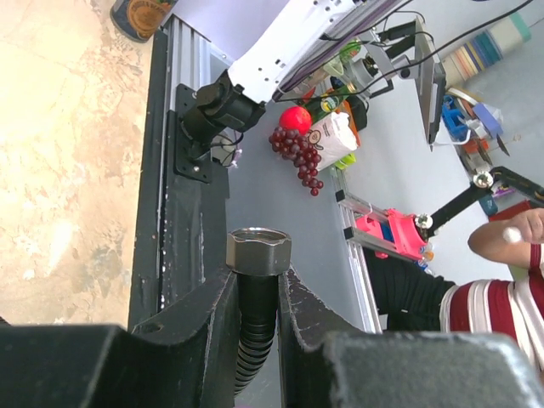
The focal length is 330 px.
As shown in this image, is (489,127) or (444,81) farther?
(489,127)

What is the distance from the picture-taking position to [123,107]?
20.07 inches

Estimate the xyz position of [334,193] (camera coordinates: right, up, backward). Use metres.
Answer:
(0.156, 0.037, -0.911)

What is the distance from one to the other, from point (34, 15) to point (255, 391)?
613 millimetres

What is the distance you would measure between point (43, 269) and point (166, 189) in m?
0.199

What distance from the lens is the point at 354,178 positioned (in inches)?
108.44

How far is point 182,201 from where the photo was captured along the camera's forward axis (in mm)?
517

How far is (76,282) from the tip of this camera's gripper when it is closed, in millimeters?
311

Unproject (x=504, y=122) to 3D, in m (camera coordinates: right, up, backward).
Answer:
(1.583, 0.585, -2.285)

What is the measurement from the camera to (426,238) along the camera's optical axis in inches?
40.95

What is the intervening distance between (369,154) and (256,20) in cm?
216.1

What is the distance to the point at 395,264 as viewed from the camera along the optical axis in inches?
43.88

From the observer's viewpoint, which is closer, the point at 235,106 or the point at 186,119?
the point at 235,106

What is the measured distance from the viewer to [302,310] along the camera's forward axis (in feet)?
0.279

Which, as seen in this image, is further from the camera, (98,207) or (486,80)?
(486,80)

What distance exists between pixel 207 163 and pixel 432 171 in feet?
7.087

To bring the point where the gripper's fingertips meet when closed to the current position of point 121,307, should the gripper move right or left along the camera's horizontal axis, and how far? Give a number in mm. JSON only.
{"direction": "left", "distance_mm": 177}

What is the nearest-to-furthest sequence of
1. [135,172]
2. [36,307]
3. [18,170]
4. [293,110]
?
1. [36,307]
2. [18,170]
3. [135,172]
4. [293,110]

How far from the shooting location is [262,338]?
0.411 ft

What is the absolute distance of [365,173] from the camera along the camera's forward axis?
2700mm

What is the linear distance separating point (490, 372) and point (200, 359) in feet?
0.181

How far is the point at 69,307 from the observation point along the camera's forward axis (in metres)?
0.350

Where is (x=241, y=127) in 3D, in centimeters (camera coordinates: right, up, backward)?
(-5.6, 12.5, -52.5)

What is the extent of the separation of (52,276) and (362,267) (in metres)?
0.692

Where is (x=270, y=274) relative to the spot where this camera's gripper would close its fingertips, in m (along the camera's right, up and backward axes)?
(0.006, 0.001, 0.031)

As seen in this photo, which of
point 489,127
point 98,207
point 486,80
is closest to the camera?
point 98,207

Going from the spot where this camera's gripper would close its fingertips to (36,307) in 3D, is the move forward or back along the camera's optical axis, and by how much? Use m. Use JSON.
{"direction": "forward", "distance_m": 0.181}
